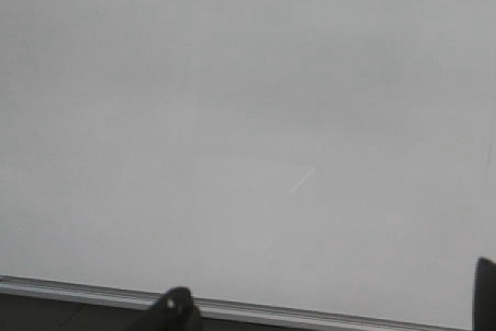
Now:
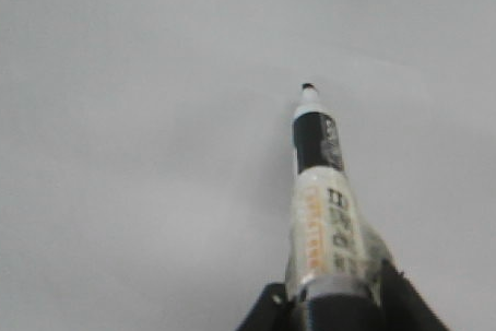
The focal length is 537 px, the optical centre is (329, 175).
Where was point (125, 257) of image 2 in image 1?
[77, 70]
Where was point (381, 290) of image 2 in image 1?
on the gripper
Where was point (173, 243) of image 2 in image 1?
[111, 48]
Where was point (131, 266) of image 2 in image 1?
[83, 76]
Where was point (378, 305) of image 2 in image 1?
on the gripper
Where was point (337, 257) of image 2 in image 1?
out of view
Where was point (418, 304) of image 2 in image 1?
on the gripper
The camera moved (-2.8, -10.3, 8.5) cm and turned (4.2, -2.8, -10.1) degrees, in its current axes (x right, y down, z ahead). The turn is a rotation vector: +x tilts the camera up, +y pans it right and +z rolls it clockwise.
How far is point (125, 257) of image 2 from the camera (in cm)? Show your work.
Same point in image 1: (77, 70)
Lens distortion: small
Corrected for the turn = (77, 70) rotated by (-4.2, 2.8, 10.1) degrees = (129, 73)
Shift in y = 73 − 257 = -184 px
Pixels from centre = 73 − 175 = -102 px
Depth = (focal length × move down − pixels from centre × move ahead) ÷ shift = (537 × (-10.3) − (-102) × 8.5) ÷ (-184) = (-5531.1 − (-867)) ÷ (-184) = -4664.1 ÷ (-184) = 25.3 cm
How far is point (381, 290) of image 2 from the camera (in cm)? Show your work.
Same point in image 1: it moves with the camera, so can't triangulate
Depth ≈ 10.7 cm
